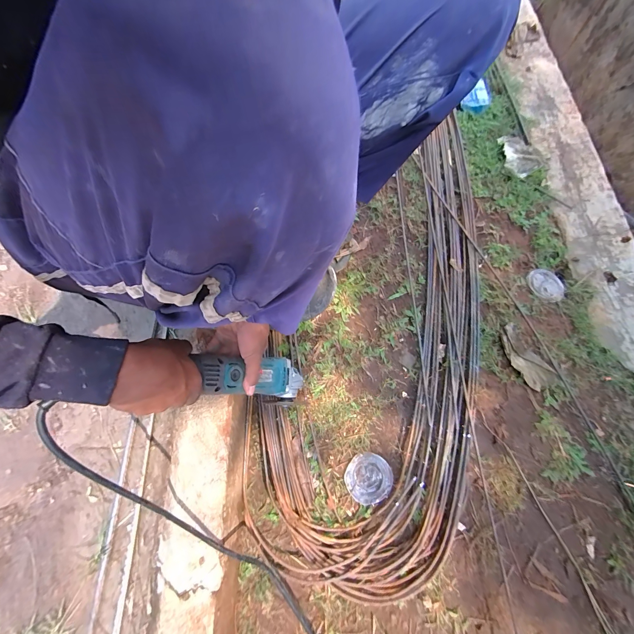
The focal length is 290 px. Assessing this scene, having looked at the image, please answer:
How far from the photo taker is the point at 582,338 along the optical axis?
67.1 centimetres

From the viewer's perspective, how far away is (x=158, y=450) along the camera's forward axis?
0.550 m

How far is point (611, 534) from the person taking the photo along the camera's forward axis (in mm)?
547

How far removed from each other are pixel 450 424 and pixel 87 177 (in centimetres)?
65.0

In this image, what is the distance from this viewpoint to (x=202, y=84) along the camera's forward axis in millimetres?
86

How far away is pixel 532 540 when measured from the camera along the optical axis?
54.3cm

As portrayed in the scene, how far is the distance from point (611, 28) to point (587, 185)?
4.026 ft

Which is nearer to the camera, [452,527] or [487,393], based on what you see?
[452,527]

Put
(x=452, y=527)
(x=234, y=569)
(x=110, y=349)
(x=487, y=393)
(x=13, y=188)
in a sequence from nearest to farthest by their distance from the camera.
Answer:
(x=13, y=188), (x=110, y=349), (x=234, y=569), (x=452, y=527), (x=487, y=393)

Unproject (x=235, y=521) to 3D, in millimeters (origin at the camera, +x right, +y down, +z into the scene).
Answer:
(-141, 354, 497)

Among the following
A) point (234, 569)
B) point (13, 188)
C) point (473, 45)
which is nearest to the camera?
point (13, 188)

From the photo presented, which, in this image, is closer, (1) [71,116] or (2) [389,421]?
(1) [71,116]

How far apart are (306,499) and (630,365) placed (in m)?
0.774

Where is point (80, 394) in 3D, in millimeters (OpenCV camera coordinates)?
(-215, 70, 262)

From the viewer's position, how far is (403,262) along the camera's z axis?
0.715 metres

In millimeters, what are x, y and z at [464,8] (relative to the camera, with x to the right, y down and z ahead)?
(150, -315, 294)

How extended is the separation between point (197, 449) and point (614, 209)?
116.3 cm

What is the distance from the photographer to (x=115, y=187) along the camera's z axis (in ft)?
0.379

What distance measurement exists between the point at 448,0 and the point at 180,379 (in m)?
0.486

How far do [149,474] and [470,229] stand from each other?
2.904 feet

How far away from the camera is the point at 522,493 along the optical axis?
564 millimetres

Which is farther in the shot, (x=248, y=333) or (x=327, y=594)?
(x=327, y=594)

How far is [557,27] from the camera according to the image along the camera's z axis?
149.5 centimetres
